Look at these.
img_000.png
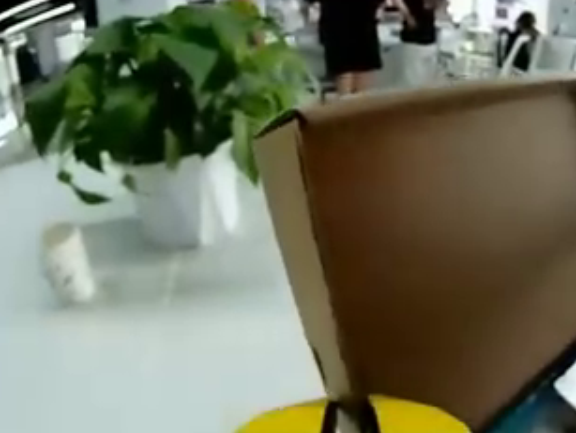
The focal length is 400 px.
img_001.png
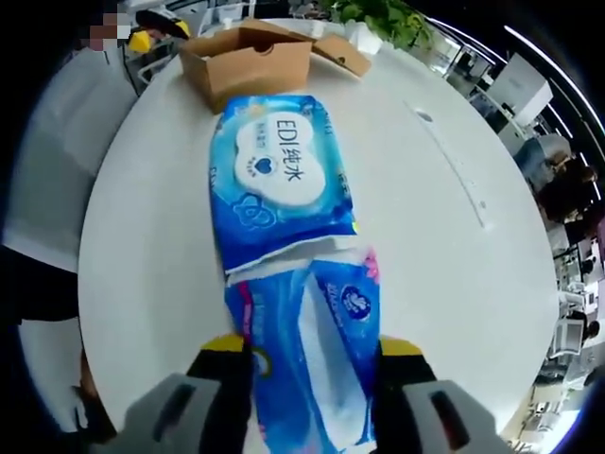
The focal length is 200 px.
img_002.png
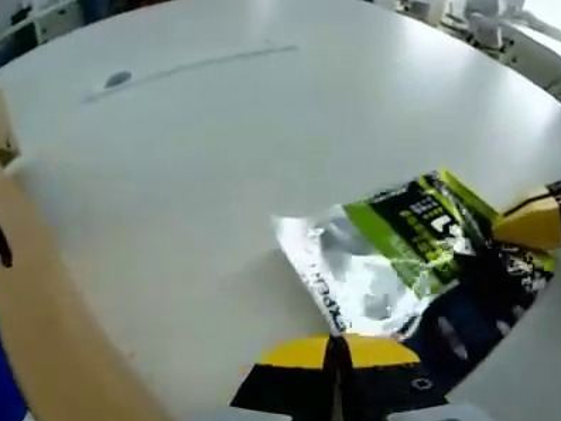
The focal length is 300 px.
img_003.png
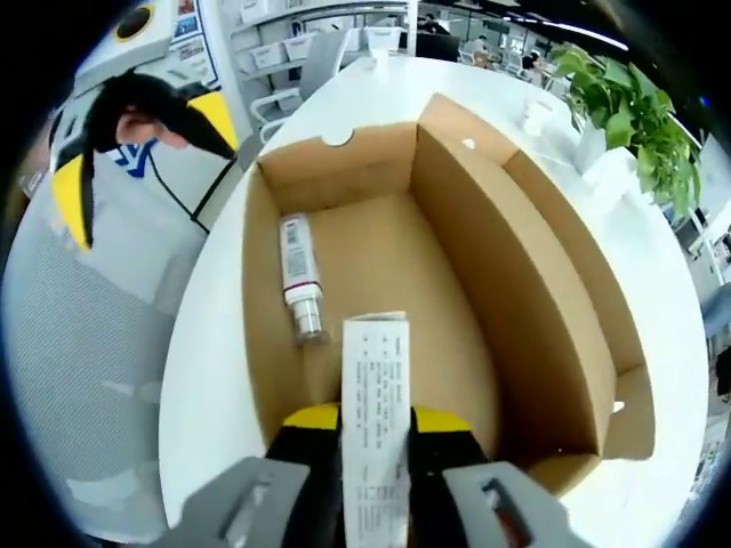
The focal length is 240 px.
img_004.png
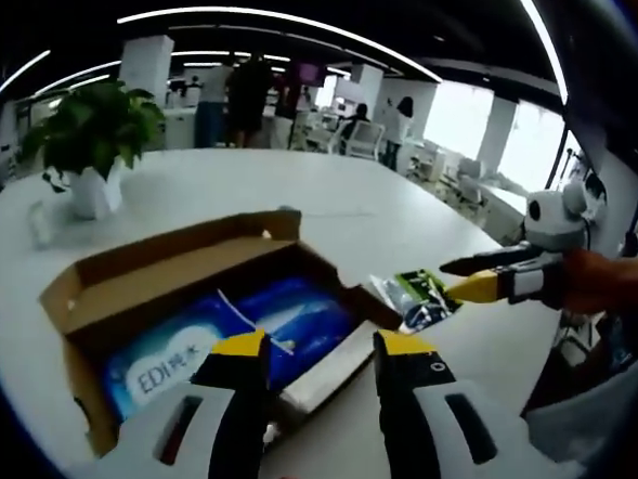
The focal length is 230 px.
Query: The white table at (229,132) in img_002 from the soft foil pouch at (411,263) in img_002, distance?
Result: 0.6 feet
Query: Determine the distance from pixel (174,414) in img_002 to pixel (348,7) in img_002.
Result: 2.6 feet
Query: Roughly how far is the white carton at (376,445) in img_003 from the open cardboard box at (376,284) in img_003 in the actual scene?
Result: 0.5 feet
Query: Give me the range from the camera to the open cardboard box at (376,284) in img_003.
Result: 0.7 feet
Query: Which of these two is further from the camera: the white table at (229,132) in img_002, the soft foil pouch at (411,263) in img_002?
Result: the white table
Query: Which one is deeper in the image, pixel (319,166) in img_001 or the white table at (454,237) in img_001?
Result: the white table at (454,237) in img_001
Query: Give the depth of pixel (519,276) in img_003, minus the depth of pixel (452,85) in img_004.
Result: -12.7 feet
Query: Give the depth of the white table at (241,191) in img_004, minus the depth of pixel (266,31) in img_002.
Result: 0.5 feet
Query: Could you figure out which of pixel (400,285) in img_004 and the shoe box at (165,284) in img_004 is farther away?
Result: pixel (400,285) in img_004
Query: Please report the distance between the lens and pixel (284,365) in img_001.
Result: 0.2 feet
